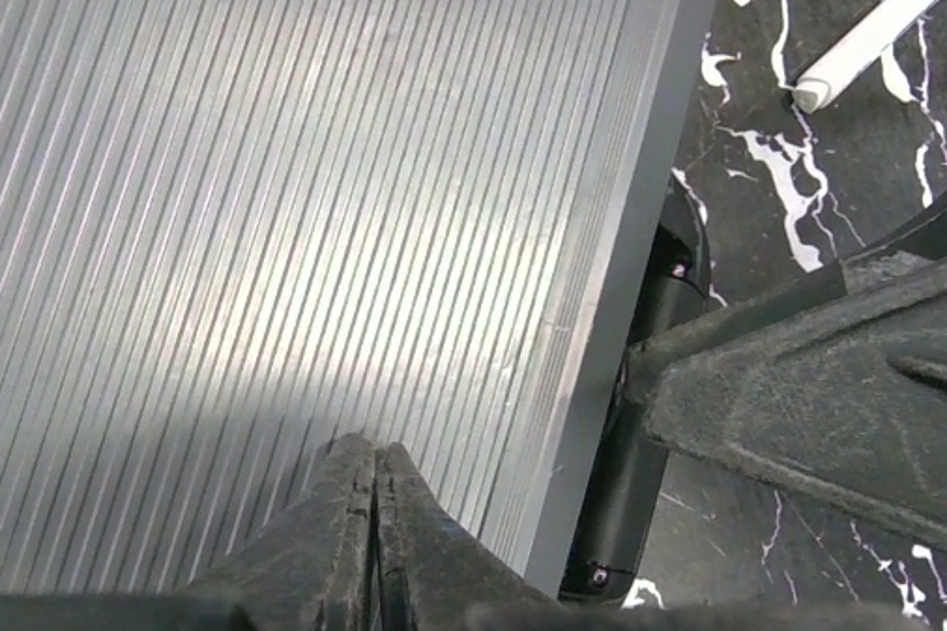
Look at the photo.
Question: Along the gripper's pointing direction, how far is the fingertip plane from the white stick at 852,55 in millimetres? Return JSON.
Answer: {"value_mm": 174}

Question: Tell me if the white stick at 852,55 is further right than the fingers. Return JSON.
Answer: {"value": true}

